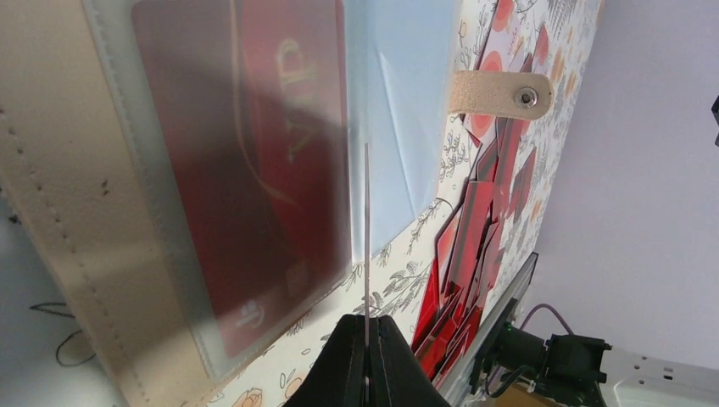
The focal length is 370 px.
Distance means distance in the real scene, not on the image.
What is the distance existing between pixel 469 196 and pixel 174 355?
21.1 cm

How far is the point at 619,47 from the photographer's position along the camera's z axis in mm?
654

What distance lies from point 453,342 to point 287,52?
318mm

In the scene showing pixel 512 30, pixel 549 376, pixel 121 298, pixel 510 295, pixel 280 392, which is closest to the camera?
pixel 121 298

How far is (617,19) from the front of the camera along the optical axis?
2.127ft

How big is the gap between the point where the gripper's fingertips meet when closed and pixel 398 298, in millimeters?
119

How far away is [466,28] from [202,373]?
0.186 m

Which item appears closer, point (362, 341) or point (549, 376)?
point (362, 341)

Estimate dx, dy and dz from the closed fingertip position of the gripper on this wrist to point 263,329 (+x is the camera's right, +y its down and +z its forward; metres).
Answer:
(-0.030, 0.002, 0.011)

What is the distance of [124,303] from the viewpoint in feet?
0.232

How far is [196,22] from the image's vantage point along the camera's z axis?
68mm

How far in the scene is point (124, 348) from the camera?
73mm

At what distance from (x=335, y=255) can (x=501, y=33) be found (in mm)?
184

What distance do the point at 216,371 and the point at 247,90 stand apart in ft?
0.241

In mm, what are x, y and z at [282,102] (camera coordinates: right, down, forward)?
(-19, -24, 89)

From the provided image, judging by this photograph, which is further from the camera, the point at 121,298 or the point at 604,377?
the point at 604,377

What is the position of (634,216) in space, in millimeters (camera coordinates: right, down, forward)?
(520, 27, 690)

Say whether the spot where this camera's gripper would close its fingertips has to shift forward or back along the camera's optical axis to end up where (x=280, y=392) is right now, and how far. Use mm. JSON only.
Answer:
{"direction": "forward", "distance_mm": 40}

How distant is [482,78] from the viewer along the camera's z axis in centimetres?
17.6

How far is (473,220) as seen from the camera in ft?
0.892

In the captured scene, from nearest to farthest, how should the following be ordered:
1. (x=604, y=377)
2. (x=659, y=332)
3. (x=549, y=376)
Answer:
(x=604, y=377)
(x=549, y=376)
(x=659, y=332)

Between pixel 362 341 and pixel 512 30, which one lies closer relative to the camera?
pixel 362 341

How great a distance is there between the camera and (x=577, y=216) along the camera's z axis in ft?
2.449

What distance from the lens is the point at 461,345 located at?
384 millimetres

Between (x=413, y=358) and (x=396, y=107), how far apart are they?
0.089 metres

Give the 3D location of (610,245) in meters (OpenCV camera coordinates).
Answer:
(0.496, 0.086, 0.722)

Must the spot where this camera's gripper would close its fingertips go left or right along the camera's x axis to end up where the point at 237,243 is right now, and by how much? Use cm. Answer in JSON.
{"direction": "left", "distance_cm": 3.2}
